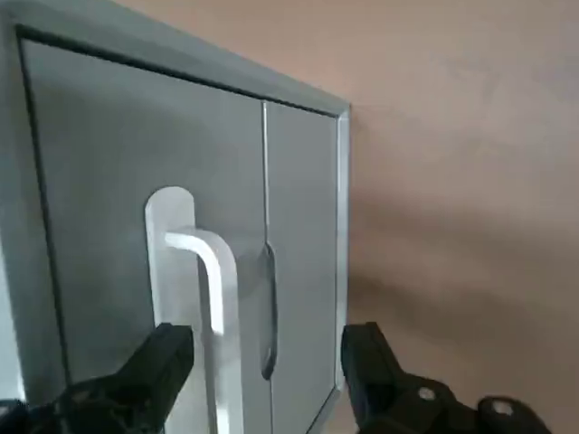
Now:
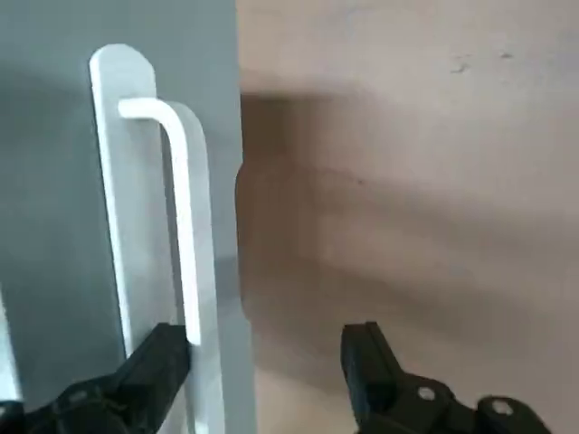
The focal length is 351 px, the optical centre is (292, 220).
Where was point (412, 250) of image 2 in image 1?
out of view
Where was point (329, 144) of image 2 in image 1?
[545, 216]
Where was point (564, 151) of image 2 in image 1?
out of view
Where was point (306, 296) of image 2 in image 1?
[490, 383]
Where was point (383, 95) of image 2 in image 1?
out of view
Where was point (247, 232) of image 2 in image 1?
[416, 305]
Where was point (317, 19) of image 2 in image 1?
[545, 75]
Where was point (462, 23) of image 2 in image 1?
out of view
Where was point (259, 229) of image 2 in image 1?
[433, 302]
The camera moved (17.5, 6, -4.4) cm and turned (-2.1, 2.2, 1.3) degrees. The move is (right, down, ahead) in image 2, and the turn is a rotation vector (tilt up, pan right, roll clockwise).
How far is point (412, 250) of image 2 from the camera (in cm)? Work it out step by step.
In image 1: out of view, so can't triangulate
Depth by eye ≈ 35.1 cm
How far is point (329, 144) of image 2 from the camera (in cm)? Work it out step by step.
In image 1: (545, 216)
Lens distortion: small
Corrected for the turn = (545, 216) rotated by (2.1, -2.2, -1.3) degrees = (525, 198)
Shift in x = 525 − 329 = 196 px
Pixels from centre = 525 − 292 = 233 px
Depth = (focal length × move right − pixels from centre × move ahead) ÷ shift = (351 × 17.5 − 233 × (-4.4)) ÷ 196 = (6142.5 − (-1025.2)) ÷ 196 = 7167.7 ÷ 196 = 36.6 cm
